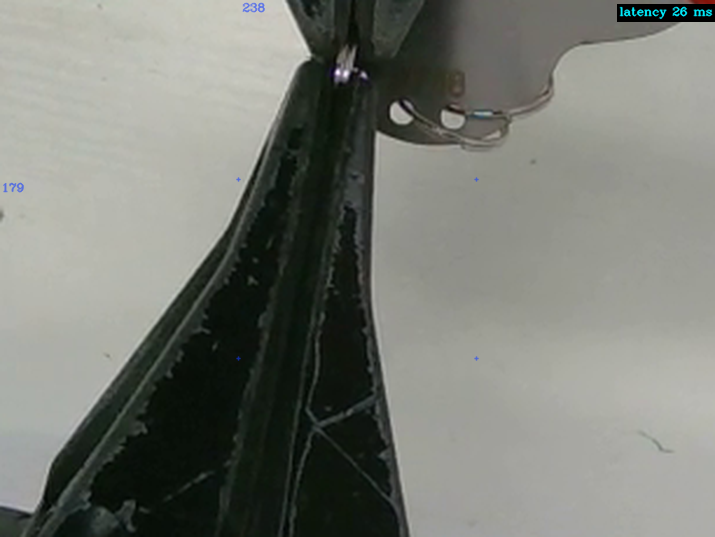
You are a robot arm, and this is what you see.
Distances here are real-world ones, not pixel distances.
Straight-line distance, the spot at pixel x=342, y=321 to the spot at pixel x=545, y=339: 8.4 in.
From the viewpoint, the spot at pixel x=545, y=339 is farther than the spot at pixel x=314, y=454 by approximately 8.4 in.
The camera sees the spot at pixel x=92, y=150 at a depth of 10.9 in.
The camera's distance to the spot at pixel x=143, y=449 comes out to 3.6 in.
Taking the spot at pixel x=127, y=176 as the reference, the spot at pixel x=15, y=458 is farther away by 3.9 in.
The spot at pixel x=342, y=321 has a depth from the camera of 4.2 in.
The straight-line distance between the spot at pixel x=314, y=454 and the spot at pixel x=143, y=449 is 0.7 in.
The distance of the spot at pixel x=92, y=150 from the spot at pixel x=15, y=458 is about 6.5 in.
